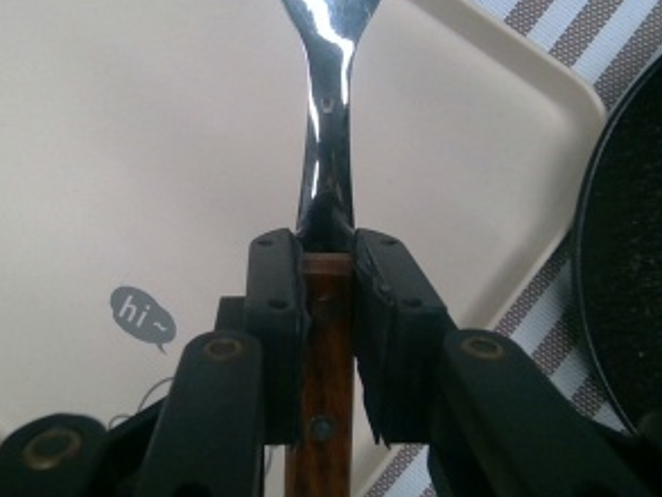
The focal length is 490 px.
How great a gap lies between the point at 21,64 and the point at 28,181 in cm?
5.2

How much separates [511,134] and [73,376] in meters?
0.210

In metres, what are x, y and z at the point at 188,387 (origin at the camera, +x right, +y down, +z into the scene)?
(-0.018, 0.018, 0.061)

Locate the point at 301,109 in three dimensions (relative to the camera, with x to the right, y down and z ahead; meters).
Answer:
(-0.013, -0.058, 0.205)

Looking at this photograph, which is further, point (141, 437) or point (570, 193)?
point (570, 193)

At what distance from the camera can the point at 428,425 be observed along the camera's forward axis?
3.12 inches

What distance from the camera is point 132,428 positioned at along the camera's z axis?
62 millimetres

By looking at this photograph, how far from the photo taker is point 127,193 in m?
0.202

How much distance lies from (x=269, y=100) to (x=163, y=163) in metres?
0.053

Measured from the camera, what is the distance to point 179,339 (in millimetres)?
203

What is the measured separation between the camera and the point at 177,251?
0.203 meters

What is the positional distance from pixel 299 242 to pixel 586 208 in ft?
0.429

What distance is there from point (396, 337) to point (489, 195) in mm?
147

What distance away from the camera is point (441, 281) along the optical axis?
20.6cm

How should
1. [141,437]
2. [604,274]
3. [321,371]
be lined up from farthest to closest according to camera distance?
[604,274], [321,371], [141,437]

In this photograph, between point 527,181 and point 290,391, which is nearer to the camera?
point 290,391

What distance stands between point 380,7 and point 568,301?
0.471 ft

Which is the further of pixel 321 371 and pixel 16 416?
pixel 16 416

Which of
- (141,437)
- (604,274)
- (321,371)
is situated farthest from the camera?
(604,274)

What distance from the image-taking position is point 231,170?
0.670 feet

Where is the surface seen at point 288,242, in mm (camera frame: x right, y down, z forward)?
(-9, -1, 96)

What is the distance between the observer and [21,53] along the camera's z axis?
20.1cm

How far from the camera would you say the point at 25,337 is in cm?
20.0
